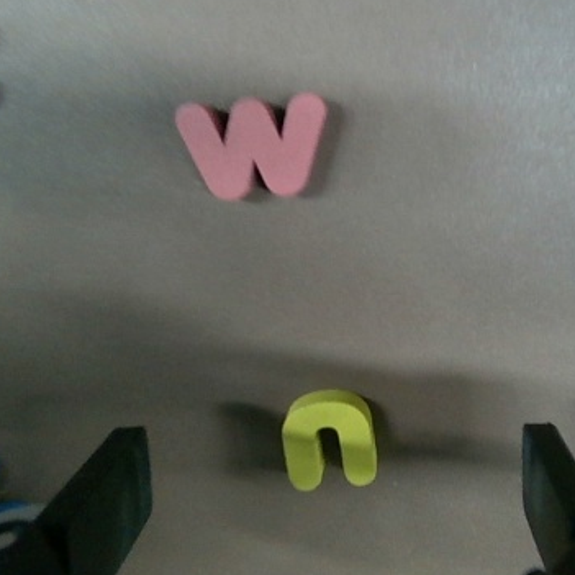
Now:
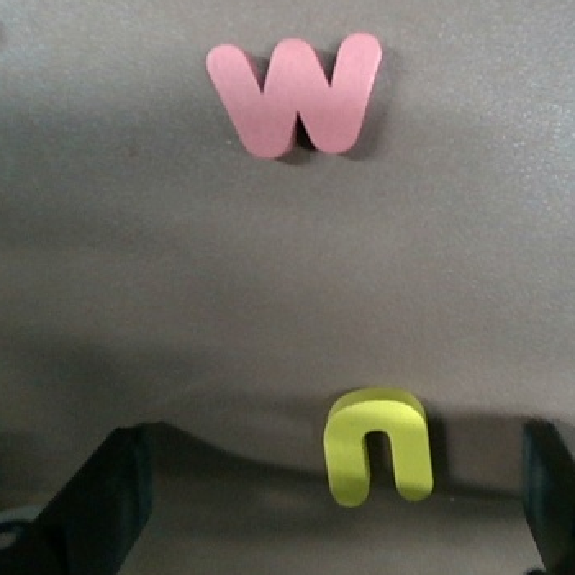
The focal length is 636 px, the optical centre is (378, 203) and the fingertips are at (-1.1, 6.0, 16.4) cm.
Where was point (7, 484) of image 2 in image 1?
[18, 472]
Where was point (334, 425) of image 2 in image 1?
[291, 422]
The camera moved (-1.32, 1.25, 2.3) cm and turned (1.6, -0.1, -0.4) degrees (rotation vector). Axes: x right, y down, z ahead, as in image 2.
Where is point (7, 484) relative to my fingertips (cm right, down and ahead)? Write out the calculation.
Same point in image 1: (18, 472)
Lens distortion: small
With the camera's turn undone = (18, 472) rotated by (-1.6, 0.1, 0.4) degrees = (13, 490)
Disparity in x = 13 - 7 = 6 px, too small to triangulate
Estimated depth ≈ 14.9 cm
Right of the camera ≈ -8.8 cm
Down from the camera ≈ 6.7 cm
Offset = (right, down, depth) - fingertips = (-8.8, 6.7, 14.9) - (-1.1, 6.0, 16.4) = (-7.7, 0.7, -1.5) cm
Between the fingers? no
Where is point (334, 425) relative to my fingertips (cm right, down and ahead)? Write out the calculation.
Same point in image 1: (291, 422)
Lens distortion: small
With the camera's turn undone = (291, 422) rotated by (-1.6, 0.1, 0.4) degrees = (290, 441)
Disparity in x = 290 - 334 = -44 px
Pixels from centre = 290 - 378 = -88 px
Depth = (focal length * move right - pixels from centre * move ahead) / disparity = (636 * (-1.32) - (-88) * 2.3) / (-44) = (-839.52 - (-202.4)) / (-44) = -637.12 / (-44) = 14.5 cm
Right of the camera = (x - centre x) * depth / focal length = (334 - 378) * 14.5 / 636 = -1.0 cm
Down from the camera = (y - centre y) * depth / focal length = (425 - 203) * 14.5 / 636 = 5.1 cm
Offset = (right, down, depth) - fingertips = (-1.0, 5.1, 14.5) - (-1.1, 6.0, 16.4) = (0.1, -0.9, -1.9) cm
Between the fingers? maybe
